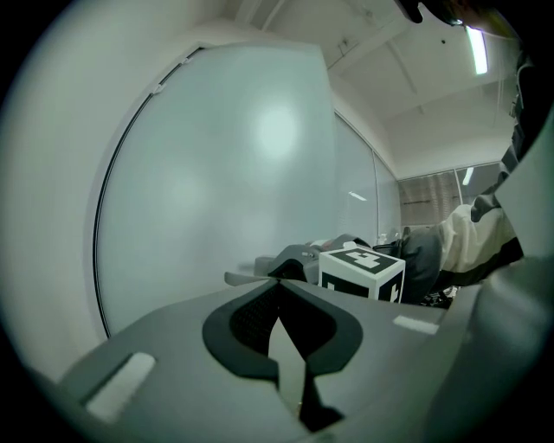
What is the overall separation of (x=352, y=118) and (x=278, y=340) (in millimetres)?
2141

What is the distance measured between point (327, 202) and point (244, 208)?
544 mm

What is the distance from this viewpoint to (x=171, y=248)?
1.401 feet

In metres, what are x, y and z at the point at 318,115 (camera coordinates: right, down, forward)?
(0.327, -0.839, 0.855)

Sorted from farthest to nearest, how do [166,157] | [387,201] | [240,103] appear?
[387,201] → [240,103] → [166,157]

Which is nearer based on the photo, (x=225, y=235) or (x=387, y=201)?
(x=225, y=235)

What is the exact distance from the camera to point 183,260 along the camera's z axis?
445 millimetres

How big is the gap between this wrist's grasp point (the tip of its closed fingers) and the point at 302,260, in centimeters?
7.2

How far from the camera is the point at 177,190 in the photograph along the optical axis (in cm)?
45.0

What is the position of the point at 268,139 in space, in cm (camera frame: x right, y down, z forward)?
(-5.1, -44.4, 65.2)

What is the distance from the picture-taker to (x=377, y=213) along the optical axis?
127.6 centimetres

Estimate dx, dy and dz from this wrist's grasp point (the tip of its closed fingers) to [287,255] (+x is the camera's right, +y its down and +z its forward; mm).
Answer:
(8, 3, 93)

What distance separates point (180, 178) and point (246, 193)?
0.293 metres

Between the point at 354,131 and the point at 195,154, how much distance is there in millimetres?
1508

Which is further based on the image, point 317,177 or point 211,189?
point 317,177

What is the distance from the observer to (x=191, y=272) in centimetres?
45.5

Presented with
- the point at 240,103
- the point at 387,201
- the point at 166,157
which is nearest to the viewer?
the point at 166,157

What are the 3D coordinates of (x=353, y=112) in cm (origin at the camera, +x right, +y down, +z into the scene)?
(92.0, -132.1, 118.7)

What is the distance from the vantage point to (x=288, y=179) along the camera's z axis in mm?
690

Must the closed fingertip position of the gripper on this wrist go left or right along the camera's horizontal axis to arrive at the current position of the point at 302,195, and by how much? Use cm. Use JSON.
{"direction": "right", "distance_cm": 13.1}

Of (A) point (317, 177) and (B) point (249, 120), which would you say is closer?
(B) point (249, 120)

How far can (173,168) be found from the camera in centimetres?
43.9

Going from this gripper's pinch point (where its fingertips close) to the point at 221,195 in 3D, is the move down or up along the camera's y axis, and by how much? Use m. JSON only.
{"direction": "up", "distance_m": 0.163}

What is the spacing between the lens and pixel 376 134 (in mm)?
1505

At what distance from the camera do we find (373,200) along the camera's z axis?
1.226 m

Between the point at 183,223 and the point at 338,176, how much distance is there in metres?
0.999

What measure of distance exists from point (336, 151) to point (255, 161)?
69.4 cm
